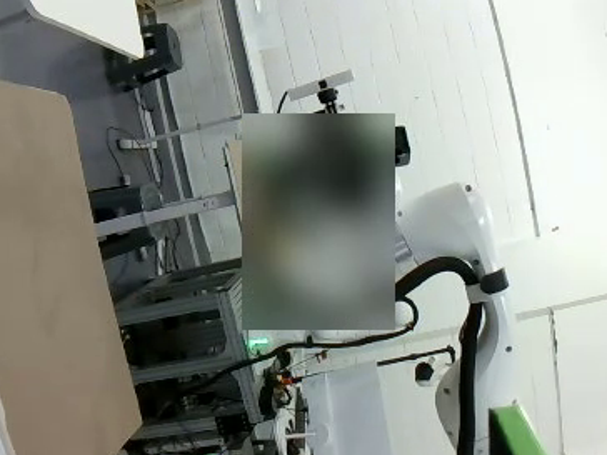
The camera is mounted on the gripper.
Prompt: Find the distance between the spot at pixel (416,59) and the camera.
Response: The spot at pixel (416,59) appears at a camera distance of 3.70 m.

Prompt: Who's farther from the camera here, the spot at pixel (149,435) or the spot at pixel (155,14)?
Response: In terms of distance to the camera, between the spot at pixel (149,435) and the spot at pixel (155,14) the larger belongs to the spot at pixel (155,14).

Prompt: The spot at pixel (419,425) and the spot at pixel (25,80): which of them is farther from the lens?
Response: In terms of distance to the camera, between the spot at pixel (419,425) and the spot at pixel (25,80) the larger belongs to the spot at pixel (419,425).

